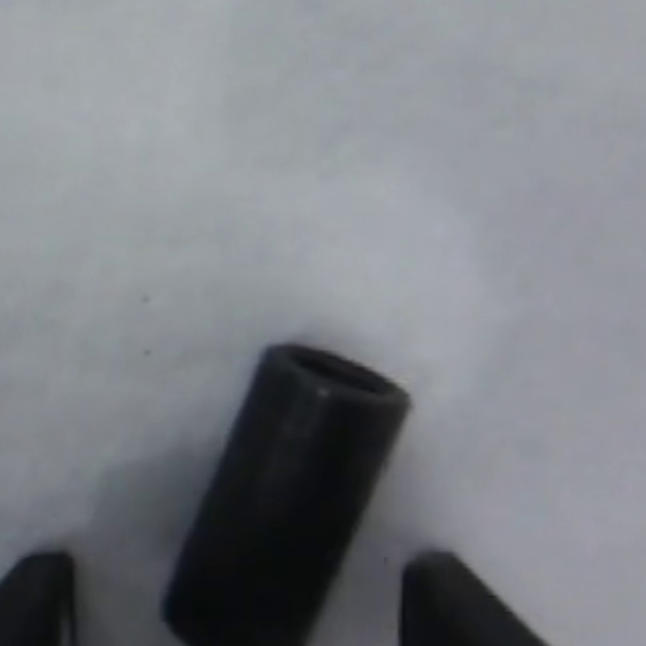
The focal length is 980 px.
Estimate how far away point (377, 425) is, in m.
0.11
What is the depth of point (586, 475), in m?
0.14
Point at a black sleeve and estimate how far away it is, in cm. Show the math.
Location: (290, 508)
Edges: (211, 481), (350, 539)
Size in the image = √((350 − 211)² + (539 − 481)²) = 151 px
True size ≈ 1.8 cm
Depth = focal length × true size / size in the image = 980 × 1.8 / 151 = 11.7 cm
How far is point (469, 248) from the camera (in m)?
0.13
